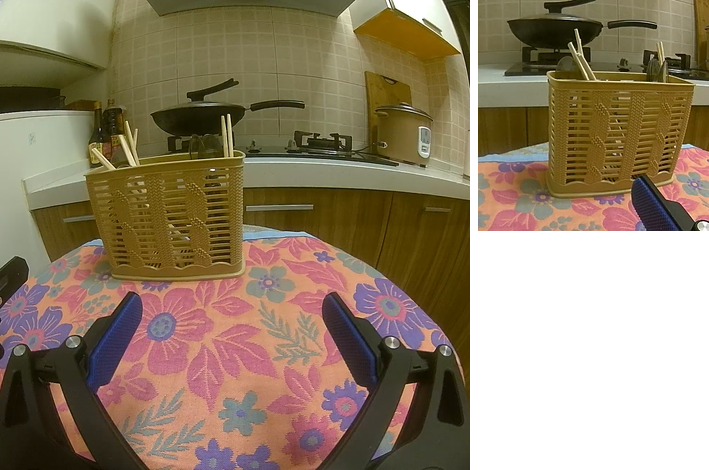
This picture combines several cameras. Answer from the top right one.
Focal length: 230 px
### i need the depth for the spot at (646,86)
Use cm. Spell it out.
Twenty-five centimetres.

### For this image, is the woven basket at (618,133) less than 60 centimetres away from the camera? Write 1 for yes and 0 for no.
1

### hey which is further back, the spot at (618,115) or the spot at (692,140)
The spot at (692,140).

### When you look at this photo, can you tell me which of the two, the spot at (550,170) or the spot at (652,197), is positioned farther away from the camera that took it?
The spot at (550,170).

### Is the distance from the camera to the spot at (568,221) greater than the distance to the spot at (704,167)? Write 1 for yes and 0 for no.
0

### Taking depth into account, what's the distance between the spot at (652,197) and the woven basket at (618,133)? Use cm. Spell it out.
Seventeen centimetres.

